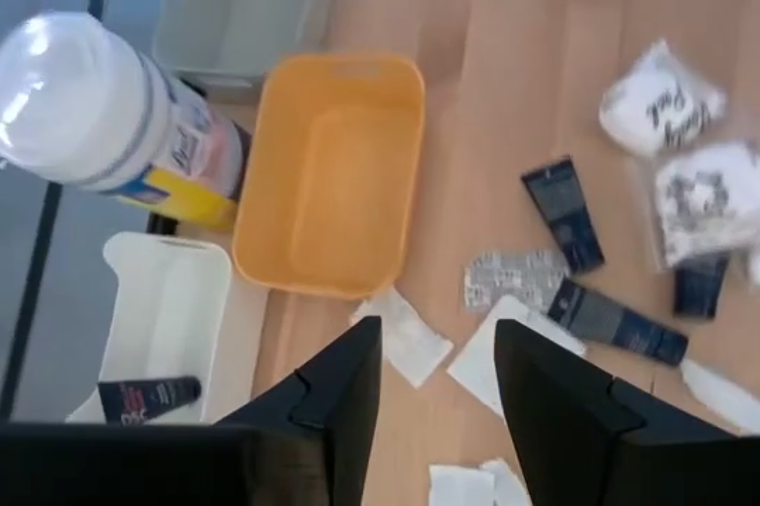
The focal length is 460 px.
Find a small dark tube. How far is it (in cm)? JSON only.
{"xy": [552, 182], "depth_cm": 40.0}
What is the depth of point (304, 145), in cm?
45.8
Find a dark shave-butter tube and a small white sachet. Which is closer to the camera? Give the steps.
Dark shave-butter tube: pixel (598, 321), depth: about 36.7 cm
Small white sachet: pixel (417, 349), depth: about 41.1 cm
Comparison: 36.7 < 41.1
Answer: dark shave-butter tube
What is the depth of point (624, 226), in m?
0.387
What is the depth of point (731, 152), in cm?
34.8
